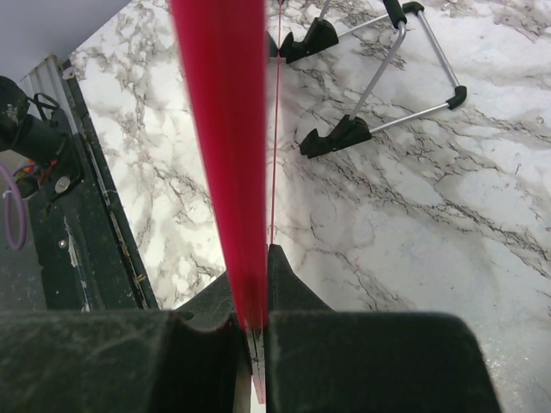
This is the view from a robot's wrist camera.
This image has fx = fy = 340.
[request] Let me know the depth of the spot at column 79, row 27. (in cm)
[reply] 70.3 centimeters
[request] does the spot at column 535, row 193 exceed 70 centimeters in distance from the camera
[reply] no
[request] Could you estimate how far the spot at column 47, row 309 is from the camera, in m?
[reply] 0.437 meters
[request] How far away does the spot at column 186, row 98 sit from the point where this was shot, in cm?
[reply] 49.2 centimeters
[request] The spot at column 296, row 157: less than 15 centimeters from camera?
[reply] no
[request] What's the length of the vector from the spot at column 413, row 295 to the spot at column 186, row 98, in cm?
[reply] 40.0 centimeters
